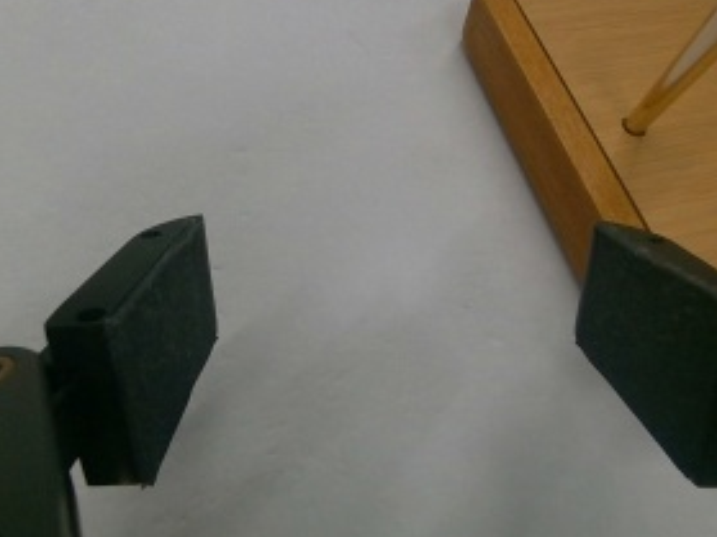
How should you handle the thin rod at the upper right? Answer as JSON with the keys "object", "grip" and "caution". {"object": "thin yellowish rod on the wooden piece", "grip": "close the fingers gently around its shaft", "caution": "it may be fixed in place or fragile, so avoid bending it or pulling hard"}
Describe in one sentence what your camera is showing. Two dark gripper fingers are spread open above a plain pale surface, with the corner of a wooden board or tray holding a thin yellowish rod at the upper right.
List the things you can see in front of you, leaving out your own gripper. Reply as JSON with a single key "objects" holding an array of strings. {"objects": ["wooden board or tray with a raised edge", "thin yellowish rod standing on the wood", "plain pale grey-white surface"]}
Which is more close to camera, the spot at [227, 160] or the point seen at [702, 50]? Tell me briefly. Should be the point seen at [702, 50].
